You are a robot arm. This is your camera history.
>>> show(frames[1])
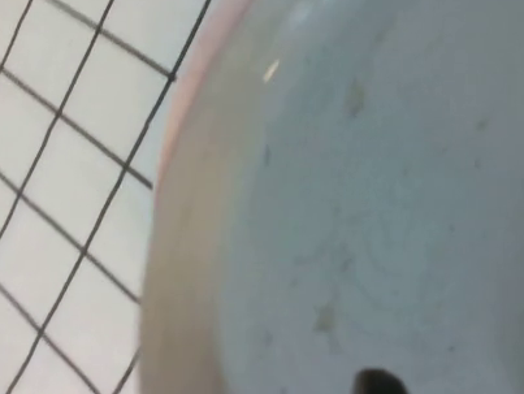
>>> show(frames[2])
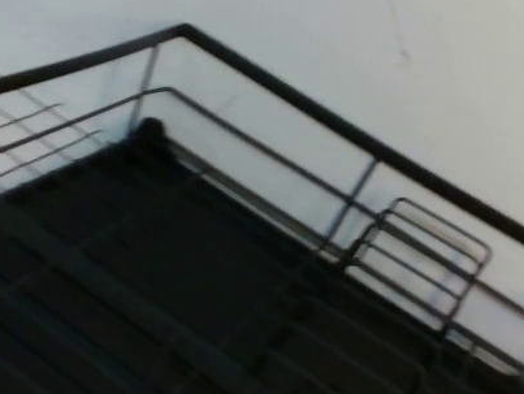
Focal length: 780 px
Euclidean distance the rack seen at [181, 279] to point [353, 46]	21 centimeters
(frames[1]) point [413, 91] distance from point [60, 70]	17 centimeters
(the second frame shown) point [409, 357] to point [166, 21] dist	33 centimeters
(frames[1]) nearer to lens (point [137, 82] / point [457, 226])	point [457, 226]
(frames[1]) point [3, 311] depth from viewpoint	34 centimeters
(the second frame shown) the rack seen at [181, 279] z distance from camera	57 centimeters
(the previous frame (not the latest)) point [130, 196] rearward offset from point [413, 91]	8 centimeters
